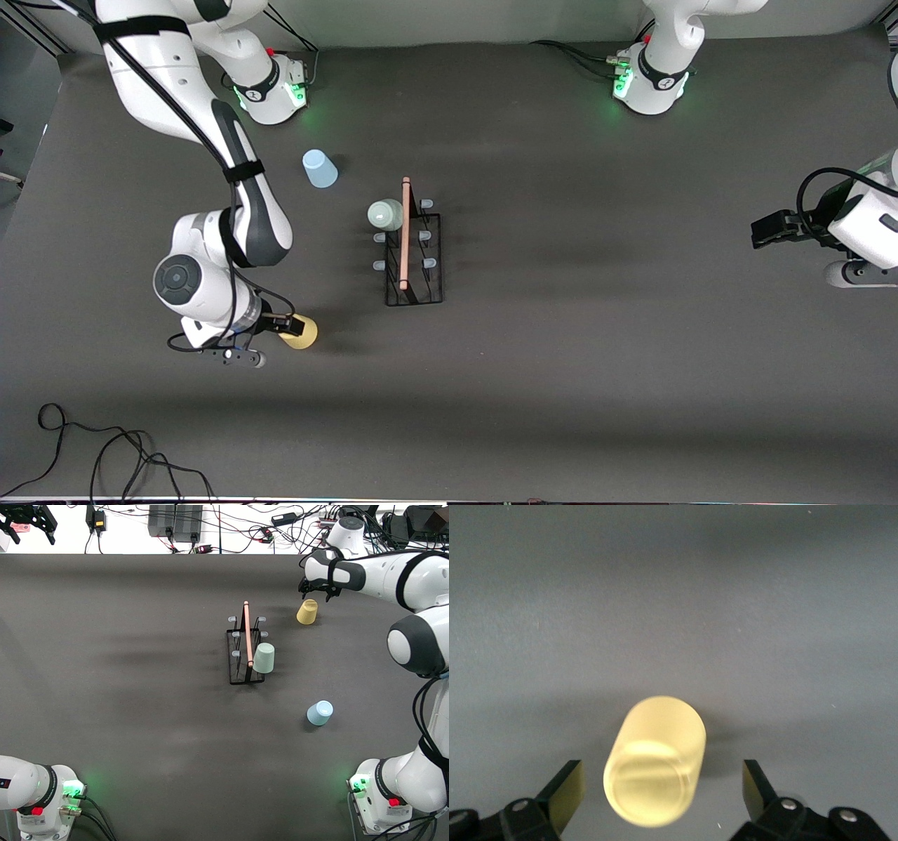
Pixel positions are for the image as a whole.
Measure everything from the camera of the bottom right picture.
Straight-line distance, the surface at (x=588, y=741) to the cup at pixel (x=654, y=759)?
Roughly 111 millimeters.
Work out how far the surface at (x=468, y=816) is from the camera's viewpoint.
Roughly 101 millimeters.
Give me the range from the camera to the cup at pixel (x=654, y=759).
Roughly 160 millimeters.
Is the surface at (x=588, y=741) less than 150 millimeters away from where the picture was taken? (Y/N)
N.
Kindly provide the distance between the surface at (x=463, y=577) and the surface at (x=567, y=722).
Roughly 153 millimeters.
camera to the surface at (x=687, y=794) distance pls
Roughly 164 millimeters.
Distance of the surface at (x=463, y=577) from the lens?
Roughly 230 millimeters.
